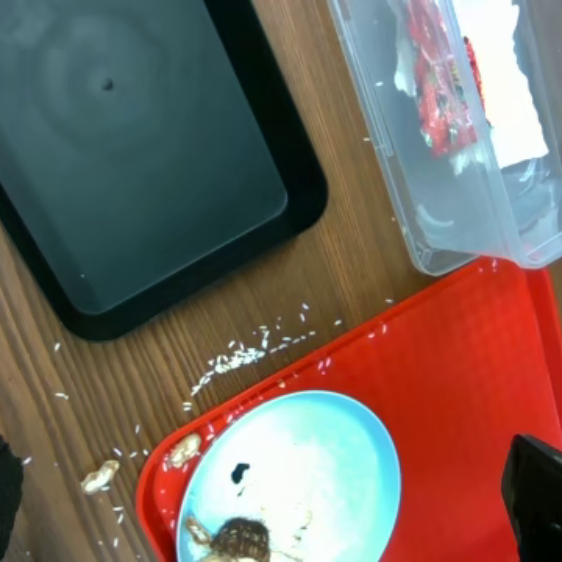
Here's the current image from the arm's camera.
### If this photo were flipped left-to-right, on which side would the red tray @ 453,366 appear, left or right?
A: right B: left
B: left

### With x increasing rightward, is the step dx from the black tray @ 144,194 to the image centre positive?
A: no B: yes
B: yes

